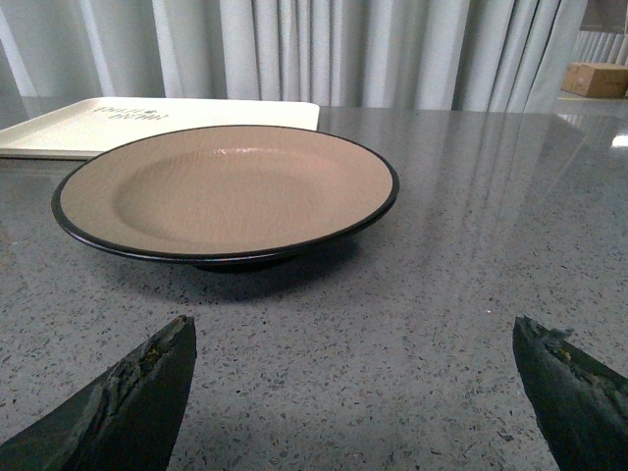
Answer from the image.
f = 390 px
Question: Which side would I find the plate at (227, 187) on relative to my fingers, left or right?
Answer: left

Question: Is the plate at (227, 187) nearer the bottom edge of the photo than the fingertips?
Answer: no

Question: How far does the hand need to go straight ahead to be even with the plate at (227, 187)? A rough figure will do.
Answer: around 0.22 m

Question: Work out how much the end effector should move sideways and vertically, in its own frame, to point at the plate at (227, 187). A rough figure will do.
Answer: left by 0.08 m and down by 0.05 m

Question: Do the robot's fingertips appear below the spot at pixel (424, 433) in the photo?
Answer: no

